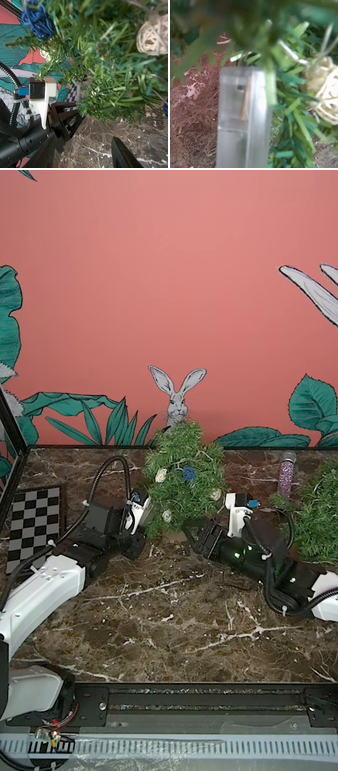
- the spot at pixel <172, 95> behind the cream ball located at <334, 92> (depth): 6.8 inches
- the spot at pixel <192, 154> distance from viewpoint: 8.6 inches
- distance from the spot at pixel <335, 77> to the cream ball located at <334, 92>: 0.3 inches
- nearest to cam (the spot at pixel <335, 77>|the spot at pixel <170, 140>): the spot at pixel <335, 77>
